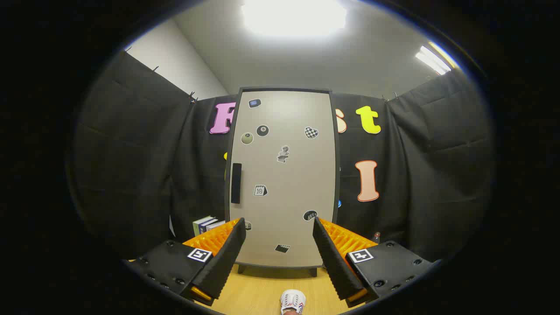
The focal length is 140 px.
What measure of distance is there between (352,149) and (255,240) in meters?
0.845

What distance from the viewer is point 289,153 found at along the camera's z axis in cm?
46.8

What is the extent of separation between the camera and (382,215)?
75.8cm

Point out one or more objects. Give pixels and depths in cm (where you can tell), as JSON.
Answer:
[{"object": "white shoe", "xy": [292, 302]}, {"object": "shoe cabinet", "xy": [285, 174], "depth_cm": 46.0}]

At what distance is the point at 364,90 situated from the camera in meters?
1.939

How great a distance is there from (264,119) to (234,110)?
0.449 ft

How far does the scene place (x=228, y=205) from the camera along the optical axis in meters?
0.453

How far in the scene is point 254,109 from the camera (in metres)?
0.497

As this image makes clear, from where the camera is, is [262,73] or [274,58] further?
[262,73]

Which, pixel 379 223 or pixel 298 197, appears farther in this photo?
pixel 379 223

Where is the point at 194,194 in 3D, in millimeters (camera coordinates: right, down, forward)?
(-628, 249, 850)

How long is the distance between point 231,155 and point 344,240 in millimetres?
455

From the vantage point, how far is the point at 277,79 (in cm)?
206.5

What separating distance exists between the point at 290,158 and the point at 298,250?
0.387 m

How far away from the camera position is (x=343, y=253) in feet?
0.251

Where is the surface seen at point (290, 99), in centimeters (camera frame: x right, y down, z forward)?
(2.5, -27.9, 49.9)

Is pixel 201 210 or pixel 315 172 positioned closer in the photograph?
pixel 315 172

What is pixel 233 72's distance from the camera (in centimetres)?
185.7
